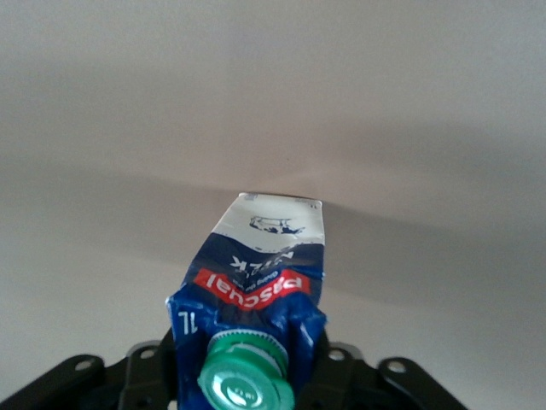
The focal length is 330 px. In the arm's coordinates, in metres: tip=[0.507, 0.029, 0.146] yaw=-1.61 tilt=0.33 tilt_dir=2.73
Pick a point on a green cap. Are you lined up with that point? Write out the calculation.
Green cap: at (248, 379)
Spot straight below the gripper: (281, 206)
Error right in the image ≈ 0.008 m, after correcting for the viewing angle (in raw pixels, the point is left of the landing spot)
Error up in the image ≈ 0.026 m, after correcting for the viewing angle (in raw pixels, the point is below the landing spot)
Image right, in the arm's axes = (cos(yaw), sin(yaw)) = (cos(-1.61), sin(-1.61)) = (-0.039, -0.999)
Image up, in the arm's axes = (-sin(yaw), cos(yaw)) = (0.999, -0.039)
Move = error right * image right + error up * image up = 0.008 * (-0.039, -0.999) + 0.026 * (0.999, -0.039) = (0.026, -0.009) m
Goal = tip + move = (0.507, 0.029) + (0.026, -0.009) = (0.533, 0.020) m
Length of the move = sqrt(0.026^2 + (-0.009)^2) = 0.028 m
Lined up (within 0.02 m)? 0.028 >= 0.02, so no
